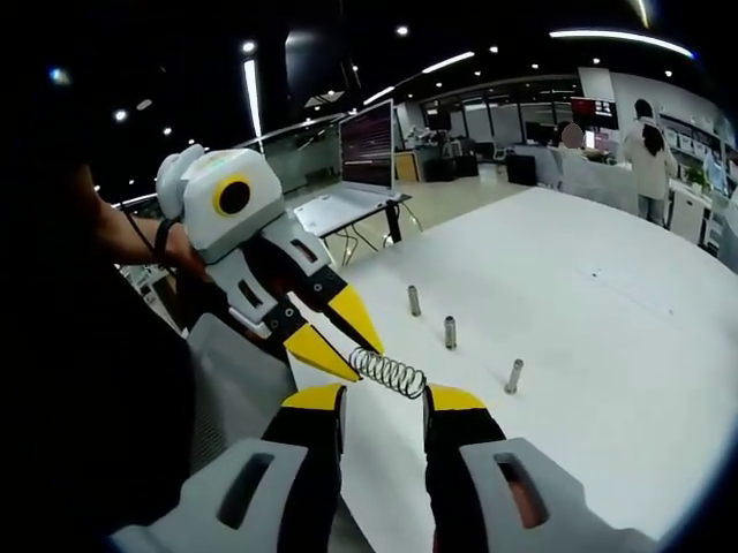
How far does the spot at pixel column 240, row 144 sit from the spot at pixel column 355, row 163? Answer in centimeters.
It's about 617.4 centimeters.

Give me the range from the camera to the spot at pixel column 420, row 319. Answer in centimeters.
Somewhere near 40.8 centimeters.

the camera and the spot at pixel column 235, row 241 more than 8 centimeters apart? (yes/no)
Yes.

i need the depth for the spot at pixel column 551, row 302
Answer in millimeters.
The camera is 351 millimeters from the spot at pixel column 551, row 302.

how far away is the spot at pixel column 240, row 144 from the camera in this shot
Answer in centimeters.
The depth is 475.3 centimeters.

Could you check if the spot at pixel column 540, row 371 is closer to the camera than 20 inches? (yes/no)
Yes.

